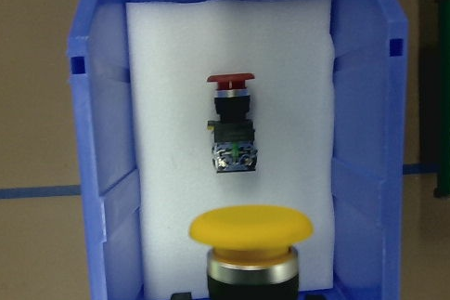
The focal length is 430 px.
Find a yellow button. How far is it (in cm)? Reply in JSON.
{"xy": [243, 227], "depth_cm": 13.7}
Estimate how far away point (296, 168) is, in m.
0.376
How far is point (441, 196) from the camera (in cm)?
34.9
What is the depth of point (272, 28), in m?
0.359
